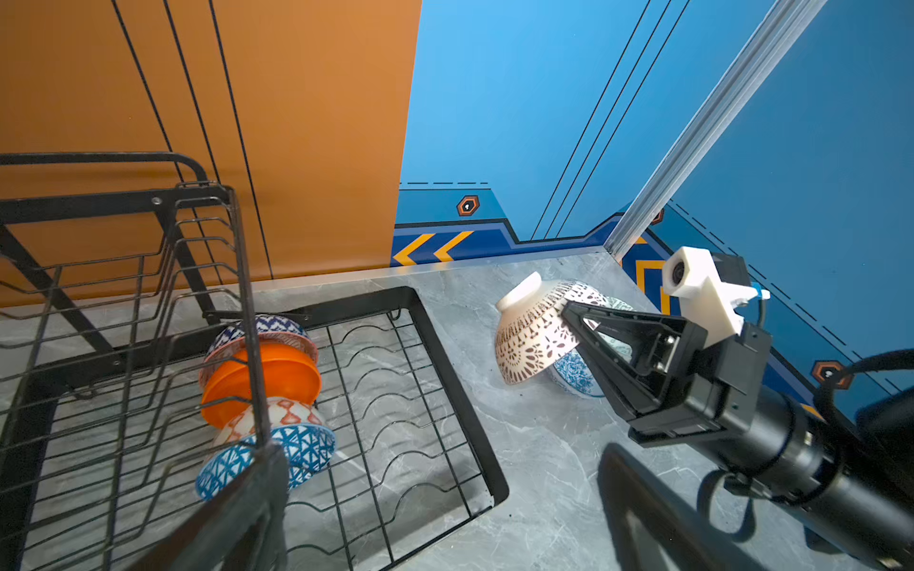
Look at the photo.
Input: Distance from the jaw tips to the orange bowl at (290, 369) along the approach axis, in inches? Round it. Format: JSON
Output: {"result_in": 8}
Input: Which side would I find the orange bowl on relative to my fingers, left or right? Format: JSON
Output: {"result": "left"}
